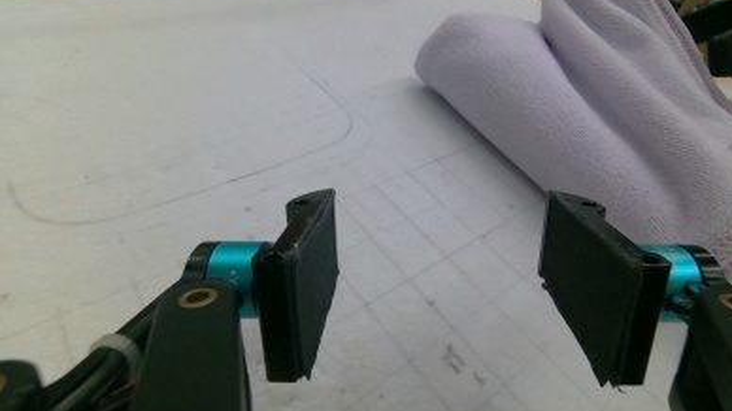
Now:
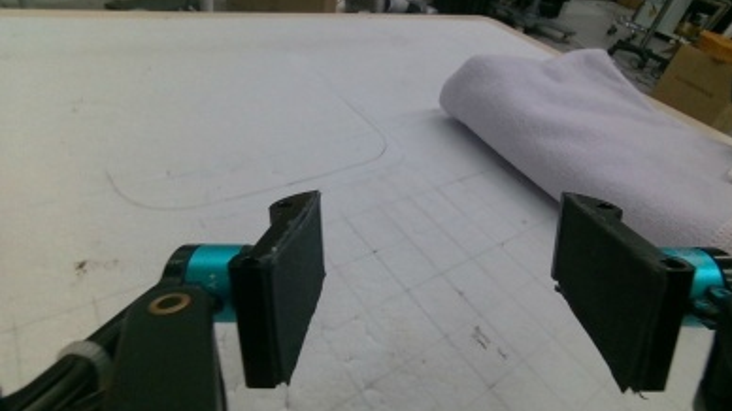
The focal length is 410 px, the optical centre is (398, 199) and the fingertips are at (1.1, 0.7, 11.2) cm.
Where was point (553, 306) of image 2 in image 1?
[541, 311]
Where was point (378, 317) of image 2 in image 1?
[328, 343]
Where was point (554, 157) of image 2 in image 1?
[543, 131]
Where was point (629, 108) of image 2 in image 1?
[629, 69]
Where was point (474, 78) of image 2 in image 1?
[450, 41]
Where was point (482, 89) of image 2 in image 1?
[459, 53]
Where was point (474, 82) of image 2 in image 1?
[451, 45]
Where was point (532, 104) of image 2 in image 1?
[517, 68]
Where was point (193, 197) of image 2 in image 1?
[114, 204]
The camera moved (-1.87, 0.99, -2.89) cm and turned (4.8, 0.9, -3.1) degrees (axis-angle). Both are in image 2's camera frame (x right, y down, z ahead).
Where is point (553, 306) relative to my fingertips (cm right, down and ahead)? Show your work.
Match in image 1: (541, 311)
Lens distortion: small
Without the rotation = (541, 311) rotated by (-4.8, -0.9, 3.1) degrees = (530, 356)
Shift in y = 356 - 306 = 50 px
Pixels from centre = 356 - 199 = 157 px
Depth = (focal length * move down - pixels from centre * move ahead) / shift = (410 * 0.99 - 157 * (-2.89)) / 50 = (405.9 - (-453.73)) / 50 = 859.63 / 50 = 17.2 cm
Right of the camera = (x - centre x) * depth / focal length = (553 - 398) * 17.2 / 410 = 6.5 cm
Down from the camera = (y - centre y) * depth / focal length = (306 - 199) * 17.2 / 410 = 4.5 cm
From the fingertips = (right, down, depth) - fingertips = (6.5, 4.5, 17.2) - (1.1, 0.7, 11.2) = (5.4, 3.8, 6.0) cm
Between the fingers? no
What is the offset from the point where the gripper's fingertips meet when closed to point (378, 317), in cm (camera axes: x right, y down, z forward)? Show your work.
Match in image 1: (328, 343)
Lens distortion: small
Without the rotation = (328, 343) rotated by (-4.8, -0.9, 3.1) degrees = (310, 379)
Shift in x = 310 - 378 = -68 px
Pixels from centre = 310 - 398 = -88 px
Depth = (focal length * move right - pixels from centre * move ahead) / shift = (410 * (-1.87) - (-88) * (-2.89)) / (-68) = (-766.7 - 254.32) / (-68) = -1021.02 / (-68) = 15.0 cm
Right of the camera = (x - centre x) * depth / focal length = (378 - 398) * 15.0 / 410 = -0.7 cm
Down from the camera = (y - centre y) * depth / focal length = (317 - 199) * 15.0 / 410 = 4.3 cm
From the fingertips = (right, down, depth) - fingertips = (-0.7, 4.3, 15.0) - (1.1, 0.7, 11.2) = (-1.8, 3.6, 3.8) cm
Between the fingers? no
